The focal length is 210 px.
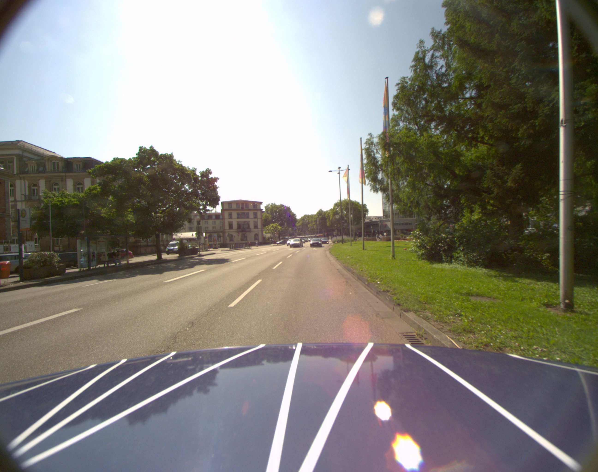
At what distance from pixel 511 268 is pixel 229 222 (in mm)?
74139

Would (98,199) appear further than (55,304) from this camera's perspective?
Yes

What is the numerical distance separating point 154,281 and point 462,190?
12.9 m

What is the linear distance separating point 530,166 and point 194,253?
88.9ft

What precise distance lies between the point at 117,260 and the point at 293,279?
14840 mm

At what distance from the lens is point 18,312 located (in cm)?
557

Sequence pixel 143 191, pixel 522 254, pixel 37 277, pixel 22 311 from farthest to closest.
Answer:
pixel 143 191 > pixel 37 277 > pixel 522 254 > pixel 22 311

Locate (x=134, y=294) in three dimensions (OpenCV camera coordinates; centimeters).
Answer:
(-529, 181, 671)

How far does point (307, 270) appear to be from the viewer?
10.8 meters

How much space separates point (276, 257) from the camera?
58.4 ft

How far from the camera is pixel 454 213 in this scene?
7.69m

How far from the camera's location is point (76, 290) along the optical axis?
8.41 metres

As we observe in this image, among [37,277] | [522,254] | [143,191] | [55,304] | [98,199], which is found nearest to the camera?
[55,304]

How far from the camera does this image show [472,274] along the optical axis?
726cm

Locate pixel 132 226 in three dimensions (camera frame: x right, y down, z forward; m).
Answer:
(-15.40, -1.04, 19.29)

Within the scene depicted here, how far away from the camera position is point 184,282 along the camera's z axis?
8510 millimetres

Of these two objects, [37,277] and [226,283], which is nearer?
[226,283]

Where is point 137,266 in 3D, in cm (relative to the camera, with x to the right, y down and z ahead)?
(-1196, 208, 1542)

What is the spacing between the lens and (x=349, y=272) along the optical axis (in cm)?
913

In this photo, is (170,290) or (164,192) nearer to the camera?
(170,290)

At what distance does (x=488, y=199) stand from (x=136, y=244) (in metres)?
48.2

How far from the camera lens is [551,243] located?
8.53 m

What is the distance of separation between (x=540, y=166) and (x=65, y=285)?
19.7 meters
